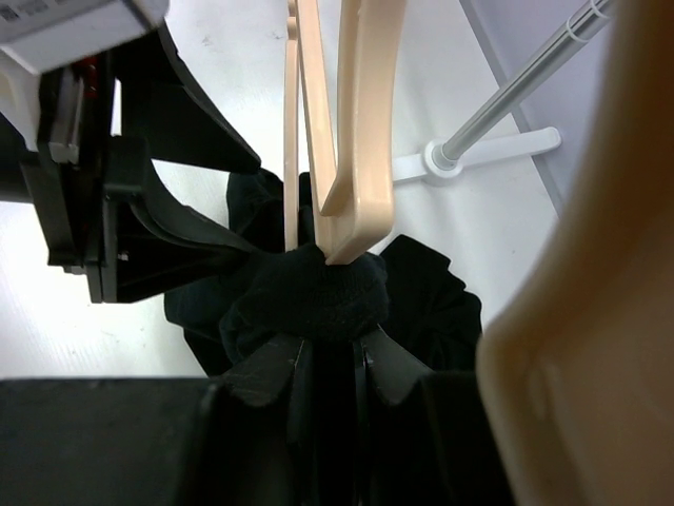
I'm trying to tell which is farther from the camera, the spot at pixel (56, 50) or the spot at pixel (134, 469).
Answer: Looks like the spot at pixel (56, 50).
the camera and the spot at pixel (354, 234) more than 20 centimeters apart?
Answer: No
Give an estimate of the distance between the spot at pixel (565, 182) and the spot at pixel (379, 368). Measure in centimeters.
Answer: roughly 61.0 centimeters
